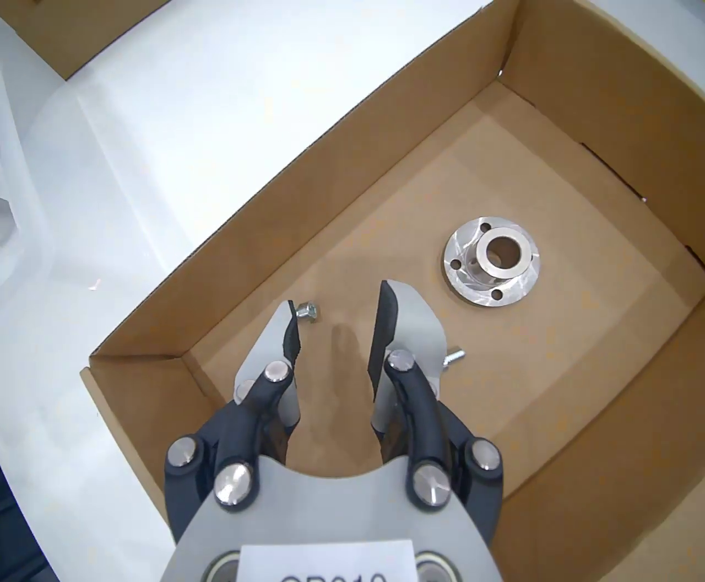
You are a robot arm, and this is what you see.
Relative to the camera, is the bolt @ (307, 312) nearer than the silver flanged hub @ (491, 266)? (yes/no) no
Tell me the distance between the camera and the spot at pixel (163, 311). approx. 5.3 inches
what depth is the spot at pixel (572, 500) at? approx. 4.5 inches
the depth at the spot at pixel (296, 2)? approx. 8.7 inches
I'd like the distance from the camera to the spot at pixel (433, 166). approx. 6.7 inches
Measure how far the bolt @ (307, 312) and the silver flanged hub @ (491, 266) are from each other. approx. 4.3 inches
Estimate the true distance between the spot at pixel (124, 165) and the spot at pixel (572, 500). approx. 14.9 inches
